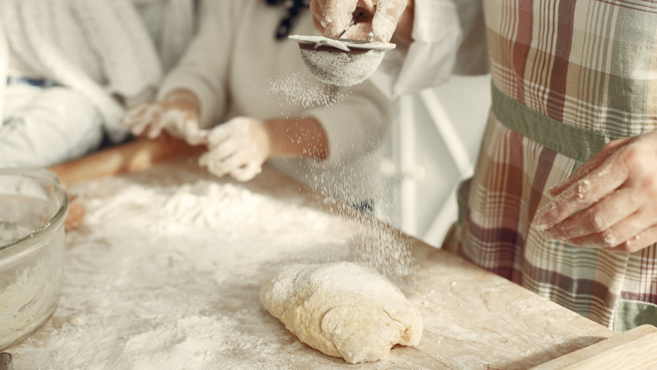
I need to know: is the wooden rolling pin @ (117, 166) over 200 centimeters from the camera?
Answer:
no
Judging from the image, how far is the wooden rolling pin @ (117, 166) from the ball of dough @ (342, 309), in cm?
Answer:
approx. 56.0 centimeters
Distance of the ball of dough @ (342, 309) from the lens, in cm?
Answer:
approx. 75.9 centimeters
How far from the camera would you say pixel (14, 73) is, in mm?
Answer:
approx. 1278 millimeters
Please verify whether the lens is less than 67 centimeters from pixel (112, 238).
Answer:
no
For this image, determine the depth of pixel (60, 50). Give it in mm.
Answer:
approx. 1287 millimeters
